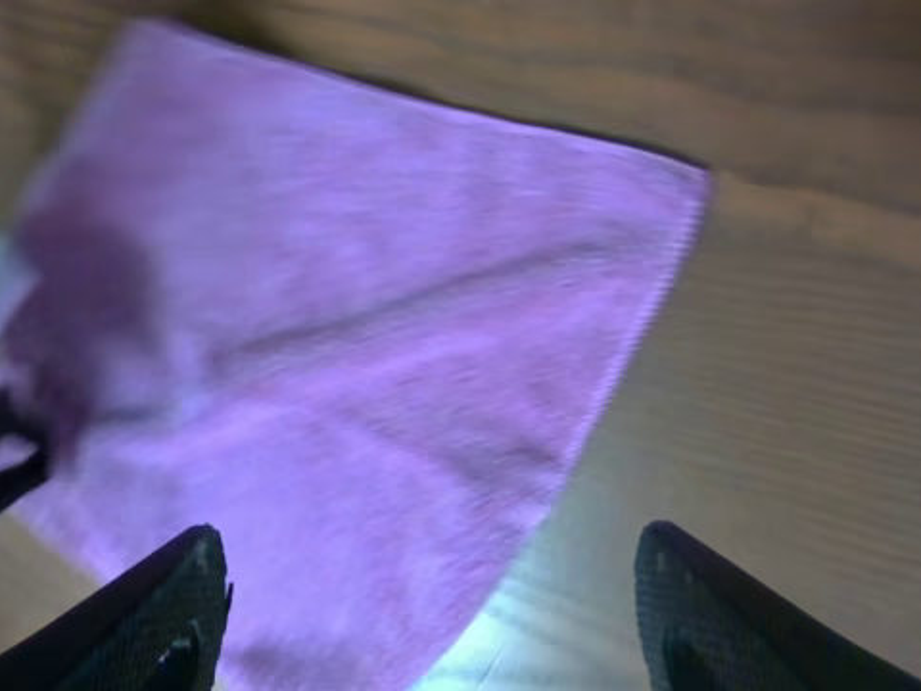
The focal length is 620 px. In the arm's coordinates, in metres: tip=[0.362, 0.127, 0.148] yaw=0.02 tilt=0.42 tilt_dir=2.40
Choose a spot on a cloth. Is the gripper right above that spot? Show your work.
Cloth: pixel (357, 267)
Spot straight below the gripper: (548, 378)
Gap right in the image ≈ -0.079 m
Gap up in the image ≈ 0.042 m
Image right, in the arm's axes = (cos(yaw), sin(yaw)) = (cos(0.02), sin(0.02)) = (1.000, 0.020)
Image up, in the arm's axes = (-sin(yaw), cos(yaw)) = (-0.020, 1.000)
Move = gap right × image right + gap up × image up = -0.079 × (1.000, 0.020) + 0.042 × (-0.020, 1.000) = (-0.080, 0.040) m
Goal = tip + move = (0.362, 0.127) + (-0.080, 0.040) = (0.282, 0.167) m
Distance to move = √((-0.080)² + 0.040²) = 0.089 m
Lined up (within 0.02 m)? 0.089 ≥ 0.02, so no
